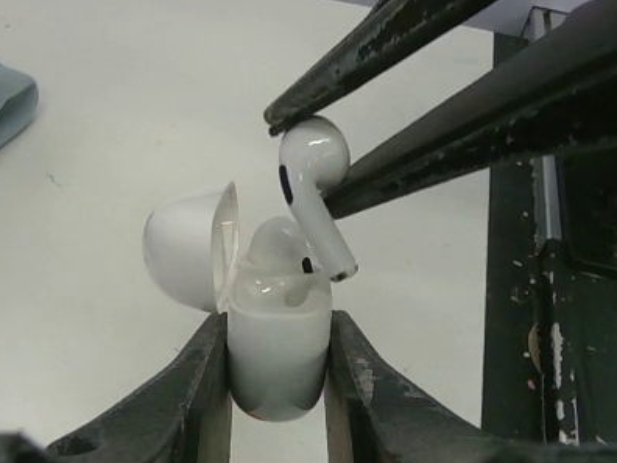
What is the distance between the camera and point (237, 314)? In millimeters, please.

111 mm

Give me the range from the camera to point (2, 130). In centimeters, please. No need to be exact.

43 cm

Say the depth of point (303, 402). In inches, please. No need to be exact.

5 in

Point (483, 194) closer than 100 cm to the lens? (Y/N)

Y

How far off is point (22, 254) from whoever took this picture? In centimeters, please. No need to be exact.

37 cm

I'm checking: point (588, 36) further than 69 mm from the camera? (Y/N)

Y

